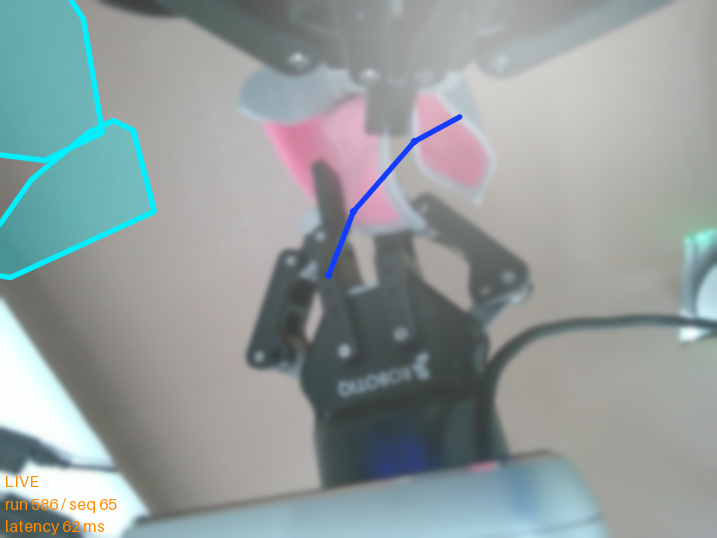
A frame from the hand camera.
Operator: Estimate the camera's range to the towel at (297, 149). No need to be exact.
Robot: 0.20 meters
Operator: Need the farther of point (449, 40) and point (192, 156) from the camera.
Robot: point (192, 156)
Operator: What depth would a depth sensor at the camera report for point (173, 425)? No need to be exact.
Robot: 0.65 meters
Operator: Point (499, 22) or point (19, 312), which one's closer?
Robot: point (499, 22)
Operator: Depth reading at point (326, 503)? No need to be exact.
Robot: 0.11 meters
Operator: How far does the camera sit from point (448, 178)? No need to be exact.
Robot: 0.20 meters
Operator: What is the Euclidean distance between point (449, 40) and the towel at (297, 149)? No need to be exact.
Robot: 0.12 meters
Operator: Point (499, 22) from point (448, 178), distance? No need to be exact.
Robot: 0.10 meters
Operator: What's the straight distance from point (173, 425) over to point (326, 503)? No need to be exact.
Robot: 0.63 meters
